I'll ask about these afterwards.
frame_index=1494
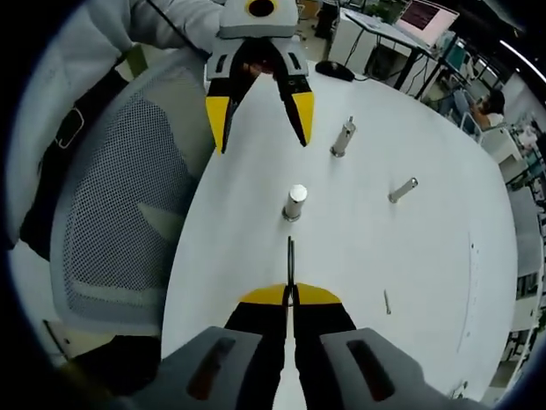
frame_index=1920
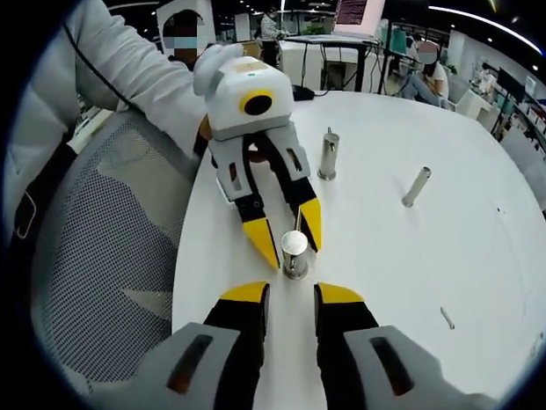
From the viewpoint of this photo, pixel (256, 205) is 158 mm away.
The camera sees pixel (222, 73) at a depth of 111 mm.
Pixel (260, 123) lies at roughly 154 mm from the camera.
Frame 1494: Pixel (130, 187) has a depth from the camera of 193 mm.
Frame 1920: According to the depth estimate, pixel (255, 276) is 178 mm from the camera.
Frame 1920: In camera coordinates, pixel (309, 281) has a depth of 170 mm.
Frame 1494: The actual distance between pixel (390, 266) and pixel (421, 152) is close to 285 mm.
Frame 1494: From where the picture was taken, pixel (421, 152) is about 313 mm away.
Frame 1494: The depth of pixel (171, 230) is 267 mm.
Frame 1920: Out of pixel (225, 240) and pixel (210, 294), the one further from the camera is pixel (225, 240).
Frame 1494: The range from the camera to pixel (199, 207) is 248 mm.
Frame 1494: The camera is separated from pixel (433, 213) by 257 mm.
